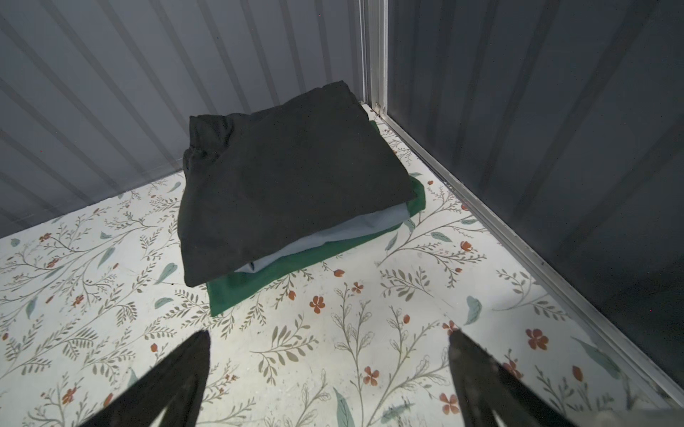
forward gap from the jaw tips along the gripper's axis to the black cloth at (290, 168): 19.0 cm
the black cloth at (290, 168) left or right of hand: left
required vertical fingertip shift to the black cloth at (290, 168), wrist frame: up by 0.6 cm
